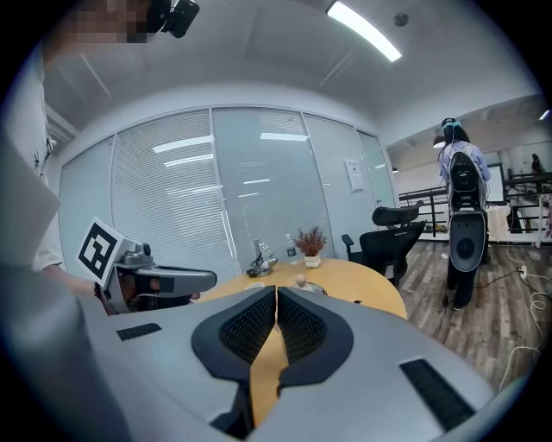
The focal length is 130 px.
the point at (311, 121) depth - 1.45m
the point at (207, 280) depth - 0.15m
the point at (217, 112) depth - 1.04m
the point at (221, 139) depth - 1.05m
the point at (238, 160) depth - 1.11m
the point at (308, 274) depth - 0.74m
